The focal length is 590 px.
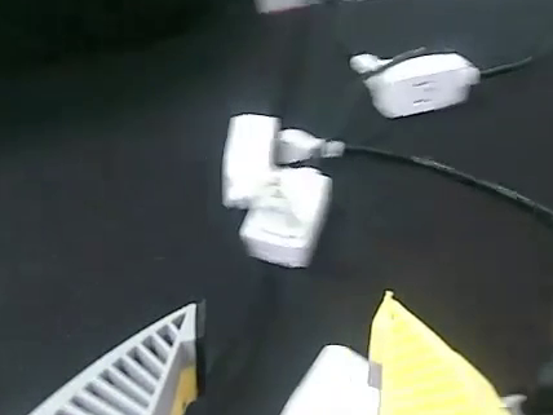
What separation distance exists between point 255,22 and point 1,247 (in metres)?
0.262

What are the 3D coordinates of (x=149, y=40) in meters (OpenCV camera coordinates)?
(-0.098, -0.129, 0.450)

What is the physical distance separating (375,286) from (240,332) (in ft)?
0.223

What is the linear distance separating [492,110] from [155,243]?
22.3 cm

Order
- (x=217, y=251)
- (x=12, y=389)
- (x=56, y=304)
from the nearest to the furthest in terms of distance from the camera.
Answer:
1. (x=12, y=389)
2. (x=56, y=304)
3. (x=217, y=251)

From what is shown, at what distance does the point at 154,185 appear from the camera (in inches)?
13.01

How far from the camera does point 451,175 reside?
33.5 cm

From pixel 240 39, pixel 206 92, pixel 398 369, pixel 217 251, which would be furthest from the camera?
pixel 240 39

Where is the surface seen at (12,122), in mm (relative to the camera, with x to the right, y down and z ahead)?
(-172, -56, 373)

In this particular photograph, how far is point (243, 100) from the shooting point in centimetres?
38.7

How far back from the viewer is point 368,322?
0.267m

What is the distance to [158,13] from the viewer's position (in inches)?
18.11

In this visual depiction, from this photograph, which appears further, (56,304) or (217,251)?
(217,251)

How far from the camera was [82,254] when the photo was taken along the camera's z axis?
0.966 feet

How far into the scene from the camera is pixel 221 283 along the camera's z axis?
0.923 feet

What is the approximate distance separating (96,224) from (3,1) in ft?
0.690

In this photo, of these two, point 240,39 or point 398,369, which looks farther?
point 240,39

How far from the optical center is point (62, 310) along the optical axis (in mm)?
270

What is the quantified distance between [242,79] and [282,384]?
22.8 centimetres

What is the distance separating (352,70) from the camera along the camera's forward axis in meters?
0.407

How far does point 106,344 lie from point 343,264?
11.8 cm

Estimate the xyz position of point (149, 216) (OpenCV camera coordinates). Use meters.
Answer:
(-0.069, 0.005, 0.313)

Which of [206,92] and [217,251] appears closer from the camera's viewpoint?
[217,251]
